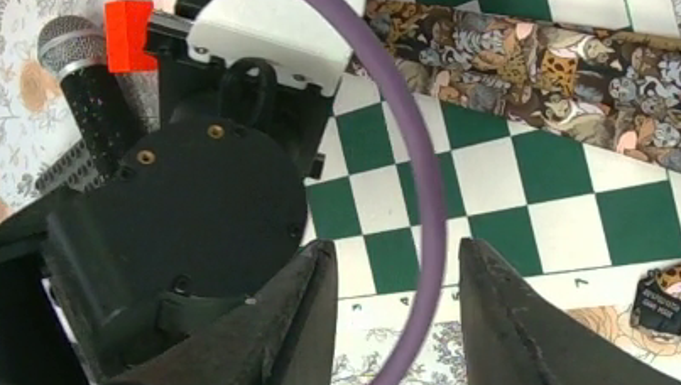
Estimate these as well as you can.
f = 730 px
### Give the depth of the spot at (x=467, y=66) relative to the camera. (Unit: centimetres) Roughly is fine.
37 cm

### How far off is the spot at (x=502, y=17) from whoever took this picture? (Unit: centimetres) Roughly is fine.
36 cm

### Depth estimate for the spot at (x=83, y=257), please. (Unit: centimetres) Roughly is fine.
20 cm

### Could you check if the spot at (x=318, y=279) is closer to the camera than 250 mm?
yes

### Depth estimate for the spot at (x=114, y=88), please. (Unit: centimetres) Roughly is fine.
55 cm

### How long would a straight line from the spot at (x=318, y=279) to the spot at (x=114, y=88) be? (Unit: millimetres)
466 mm

